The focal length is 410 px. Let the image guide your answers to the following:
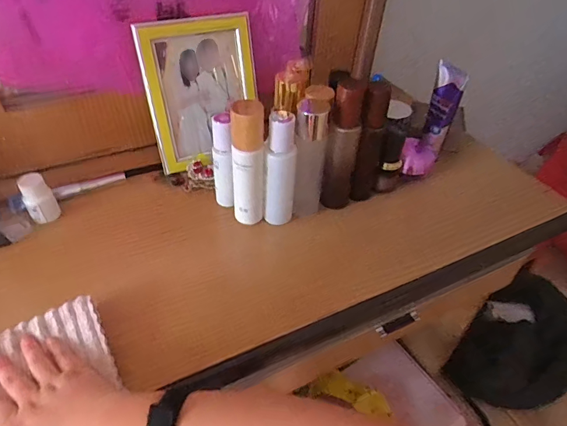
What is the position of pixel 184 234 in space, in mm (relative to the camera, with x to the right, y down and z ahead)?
(-143, 30, 582)

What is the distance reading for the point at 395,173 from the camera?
634 millimetres

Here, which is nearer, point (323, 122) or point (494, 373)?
point (323, 122)

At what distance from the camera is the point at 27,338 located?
16.67 inches

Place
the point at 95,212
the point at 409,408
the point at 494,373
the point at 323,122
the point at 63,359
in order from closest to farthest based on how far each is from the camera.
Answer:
1. the point at 63,359
2. the point at 323,122
3. the point at 95,212
4. the point at 409,408
5. the point at 494,373

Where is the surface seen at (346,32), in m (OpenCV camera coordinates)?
(0.115, -0.330, 0.752)

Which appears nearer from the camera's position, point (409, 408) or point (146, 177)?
point (146, 177)

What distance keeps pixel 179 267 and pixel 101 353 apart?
0.553 ft

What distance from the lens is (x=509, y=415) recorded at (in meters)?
1.040

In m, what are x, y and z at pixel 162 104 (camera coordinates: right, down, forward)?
(-0.182, -0.162, 0.603)

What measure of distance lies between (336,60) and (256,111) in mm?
385

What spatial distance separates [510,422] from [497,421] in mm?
29

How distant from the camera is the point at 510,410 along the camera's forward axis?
1050 millimetres

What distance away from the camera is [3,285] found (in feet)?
1.754

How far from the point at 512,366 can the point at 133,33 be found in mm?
1137

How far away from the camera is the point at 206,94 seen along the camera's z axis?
2.078 ft

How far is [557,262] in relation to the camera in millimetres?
1115

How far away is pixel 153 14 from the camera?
0.563 meters

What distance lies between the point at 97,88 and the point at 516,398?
3.896ft

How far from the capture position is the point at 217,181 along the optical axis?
58.7cm

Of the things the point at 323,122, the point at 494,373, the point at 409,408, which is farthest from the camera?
the point at 494,373

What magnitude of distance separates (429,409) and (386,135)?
2.282ft

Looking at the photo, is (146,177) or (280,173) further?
(146,177)
